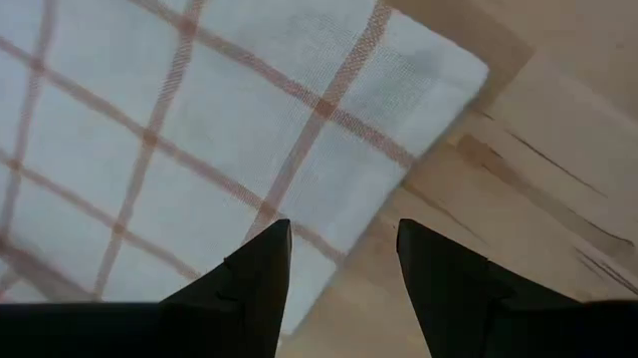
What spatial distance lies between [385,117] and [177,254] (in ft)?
0.432

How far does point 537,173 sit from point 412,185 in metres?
0.052

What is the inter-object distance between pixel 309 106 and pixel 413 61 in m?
0.047

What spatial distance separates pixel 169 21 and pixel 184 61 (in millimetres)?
18

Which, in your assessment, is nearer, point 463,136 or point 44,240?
point 463,136

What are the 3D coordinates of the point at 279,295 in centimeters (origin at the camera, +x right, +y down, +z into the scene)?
(-1.0, 3.1, 8.5)

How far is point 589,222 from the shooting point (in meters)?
0.142

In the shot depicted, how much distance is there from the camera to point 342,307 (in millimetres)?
171

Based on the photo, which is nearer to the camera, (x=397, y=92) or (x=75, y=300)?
(x=397, y=92)

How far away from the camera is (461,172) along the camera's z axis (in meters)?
0.143

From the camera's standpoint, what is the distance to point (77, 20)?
0.148 meters

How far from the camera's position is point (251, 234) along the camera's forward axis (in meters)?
0.167

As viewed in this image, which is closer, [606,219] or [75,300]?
[606,219]

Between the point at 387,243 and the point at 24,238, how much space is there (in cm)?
21.2

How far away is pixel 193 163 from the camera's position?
0.160 meters

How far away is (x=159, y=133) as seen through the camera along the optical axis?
15.8cm

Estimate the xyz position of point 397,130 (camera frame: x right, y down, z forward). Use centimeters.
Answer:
(3.4, -2.1, 14.2)

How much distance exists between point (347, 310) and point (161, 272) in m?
0.106

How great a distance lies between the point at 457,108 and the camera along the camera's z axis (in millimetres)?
136

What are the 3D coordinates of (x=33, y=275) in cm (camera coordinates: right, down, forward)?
(-17.8, 6.0, 19.8)

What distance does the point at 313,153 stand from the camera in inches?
5.92
